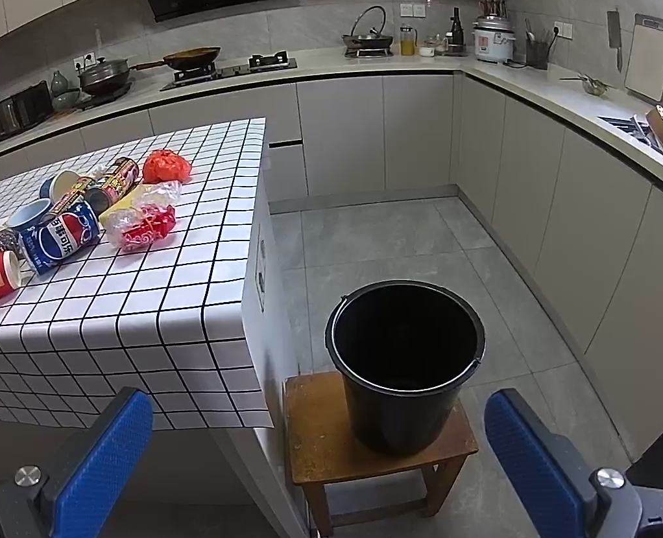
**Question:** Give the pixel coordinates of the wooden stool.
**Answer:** x=314, y=433

